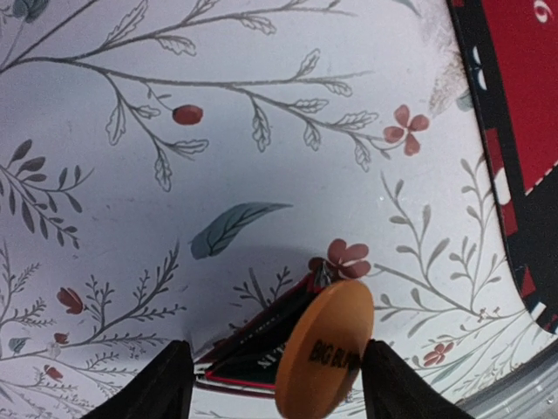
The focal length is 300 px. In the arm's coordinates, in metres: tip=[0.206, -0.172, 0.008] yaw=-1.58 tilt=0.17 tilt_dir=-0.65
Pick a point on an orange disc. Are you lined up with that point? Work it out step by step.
Orange disc: at (326, 345)
Where the gripper would land: (277, 356)
Error right in the picture: about 0.011 m
Error up in the picture: about 0.019 m
Picture right, in the arm's axes = (cos(yaw), sin(yaw)) = (cos(-1.58), sin(-1.58)) = (-0.009, -1.000)
Picture up, in the arm's axes = (-sin(yaw), cos(yaw)) = (1.000, -0.009)
Move = error right * picture right + error up * picture up = 0.011 * (-0.009, -1.000) + 0.019 * (1.000, -0.009) = (0.019, -0.011) m
New position = tip + move = (0.206, -0.172) + (0.019, -0.011) = (0.225, -0.183) m
Distance to move = sqrt(0.019^2 + (-0.011)^2) = 0.022 m
Lined up (within 0.02 m)? 0.022 >= 0.02, so no
